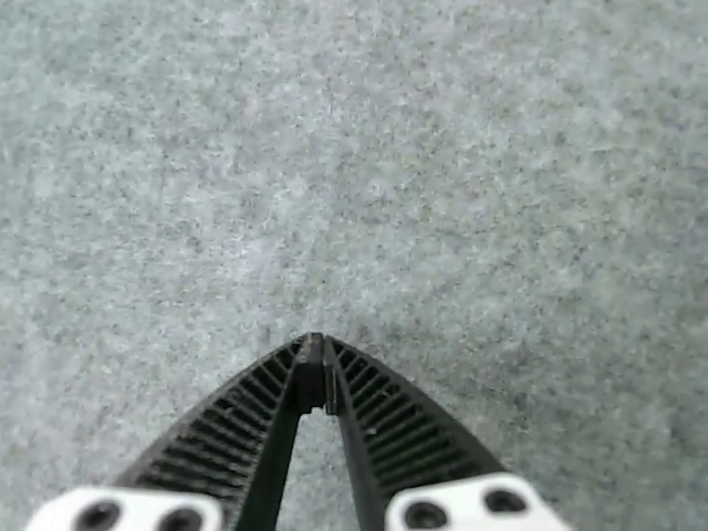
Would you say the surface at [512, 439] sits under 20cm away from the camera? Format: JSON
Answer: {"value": true}
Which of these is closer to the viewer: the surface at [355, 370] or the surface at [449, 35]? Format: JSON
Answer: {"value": "surface at [355, 370]"}
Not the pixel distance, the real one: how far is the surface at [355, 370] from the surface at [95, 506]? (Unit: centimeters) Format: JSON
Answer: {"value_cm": 5.5}
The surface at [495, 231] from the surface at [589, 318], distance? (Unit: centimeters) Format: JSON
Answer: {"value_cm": 3.2}
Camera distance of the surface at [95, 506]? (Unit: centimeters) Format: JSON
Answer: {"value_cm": 7.0}
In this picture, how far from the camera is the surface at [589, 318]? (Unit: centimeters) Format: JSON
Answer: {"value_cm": 12.8}
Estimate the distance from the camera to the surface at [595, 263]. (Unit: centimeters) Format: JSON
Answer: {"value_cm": 12.9}
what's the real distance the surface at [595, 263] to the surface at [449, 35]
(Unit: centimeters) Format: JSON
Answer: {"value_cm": 7.3}
